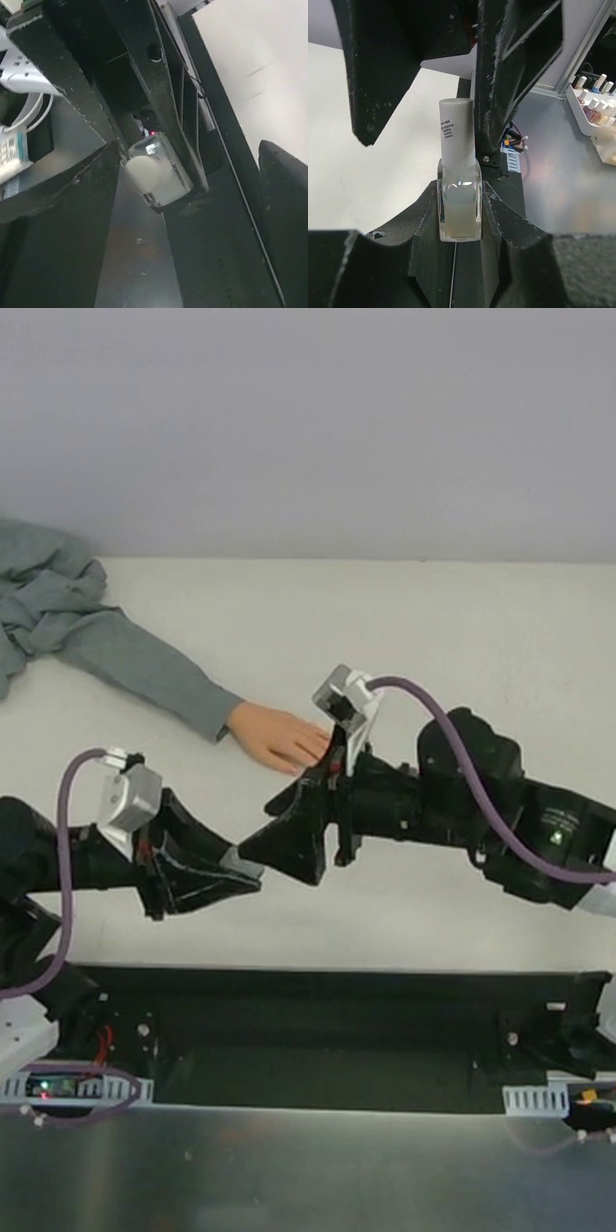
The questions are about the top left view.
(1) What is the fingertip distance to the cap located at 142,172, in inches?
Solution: 0.9 in
